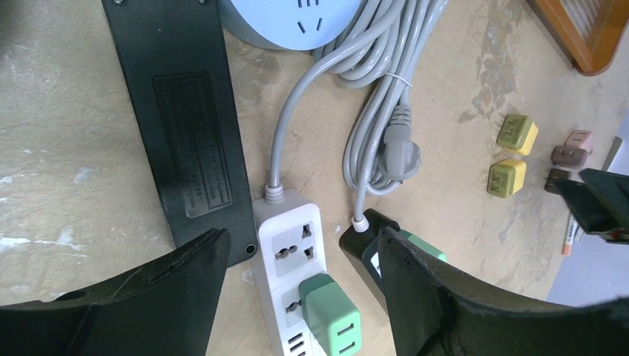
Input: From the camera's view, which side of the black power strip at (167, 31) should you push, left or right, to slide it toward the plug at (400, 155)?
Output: Left.
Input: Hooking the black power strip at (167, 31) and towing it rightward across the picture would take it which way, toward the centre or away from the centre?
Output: Toward the centre.
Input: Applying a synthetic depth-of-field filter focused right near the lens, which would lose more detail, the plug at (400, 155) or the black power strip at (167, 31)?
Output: The plug.
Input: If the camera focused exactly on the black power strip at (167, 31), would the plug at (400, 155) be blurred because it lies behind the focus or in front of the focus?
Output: Behind the focus.
